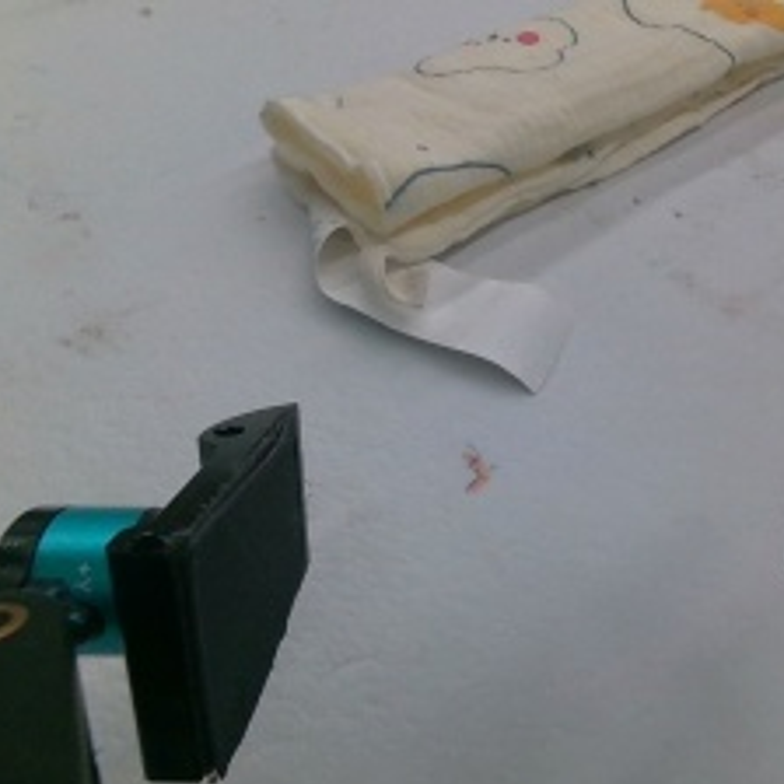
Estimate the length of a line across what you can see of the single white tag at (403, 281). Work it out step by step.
Actual span ≈ 7.3 cm
Edges: (312, 242), (563, 350)
Span in pixels = √((563 - 312)² + (350 - 242)²) = 273 px
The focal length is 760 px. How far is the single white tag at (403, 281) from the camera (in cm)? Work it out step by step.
Depth = focal length × actual span / span in pixels = 760 × 7.3 / 273 = 20.3 cm
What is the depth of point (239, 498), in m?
0.08
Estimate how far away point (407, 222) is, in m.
0.20
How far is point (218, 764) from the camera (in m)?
0.07
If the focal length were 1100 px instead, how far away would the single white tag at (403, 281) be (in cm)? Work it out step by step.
Depth = focal length × actual span / span in pixels = 1100 × 7.3 / 273 = 29.4 cm
